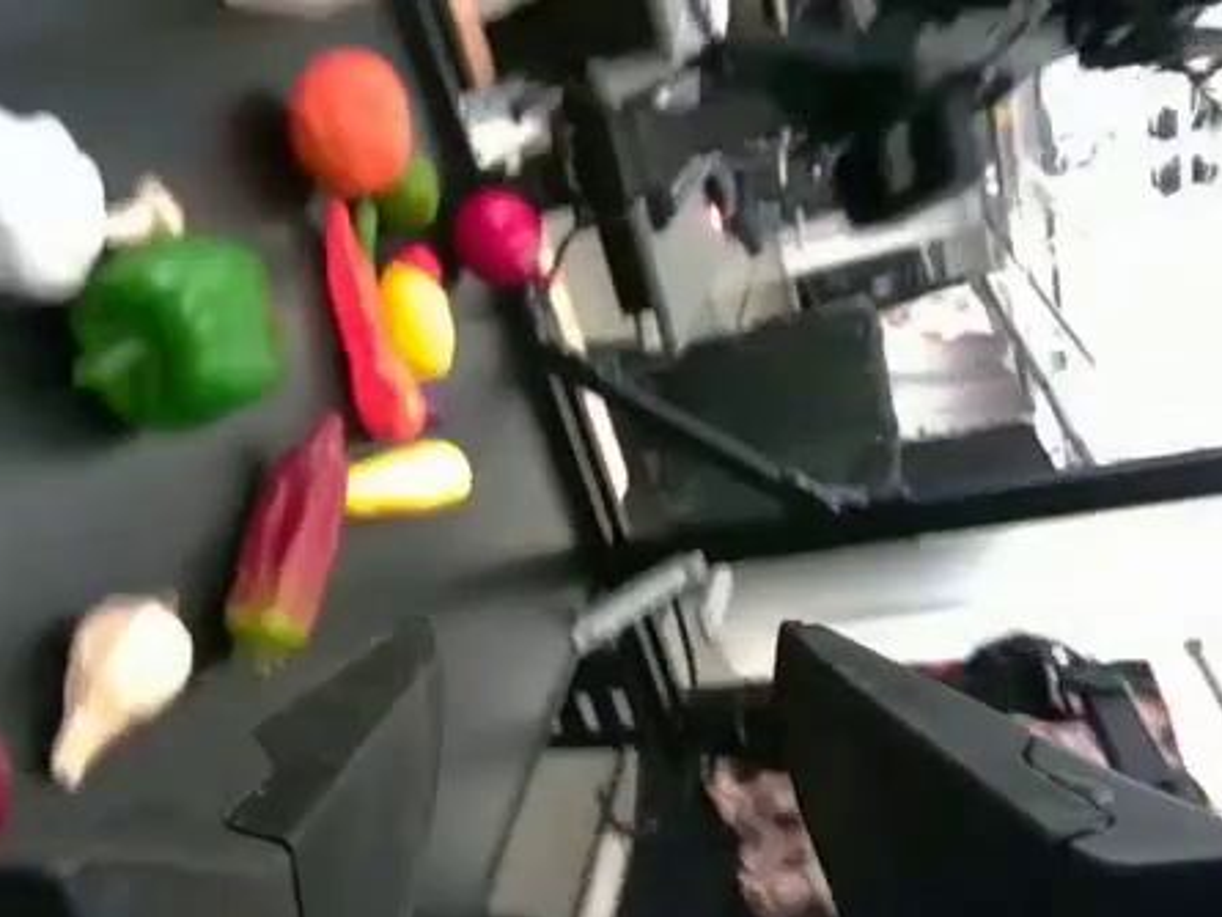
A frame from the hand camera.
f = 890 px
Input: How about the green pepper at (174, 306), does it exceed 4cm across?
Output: yes
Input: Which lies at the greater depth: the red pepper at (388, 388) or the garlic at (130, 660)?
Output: red pepper
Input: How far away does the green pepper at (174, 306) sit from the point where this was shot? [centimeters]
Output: 32.3
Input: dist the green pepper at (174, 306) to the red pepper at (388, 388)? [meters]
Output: 0.206
